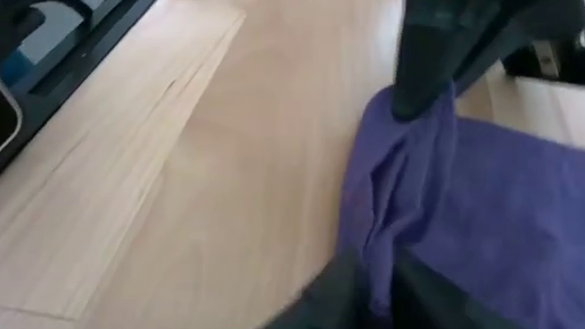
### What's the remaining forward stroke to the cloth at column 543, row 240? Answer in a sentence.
To be level with the cloth at column 543, row 240, the gripper must still advance 1.2 in.

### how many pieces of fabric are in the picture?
there's one piece of fabric.

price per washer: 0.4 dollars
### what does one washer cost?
0.4 dollars

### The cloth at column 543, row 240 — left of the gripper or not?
no

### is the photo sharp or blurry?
pretty blurry

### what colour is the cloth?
the cloth is purple.

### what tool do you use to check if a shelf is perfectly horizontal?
a spirit level

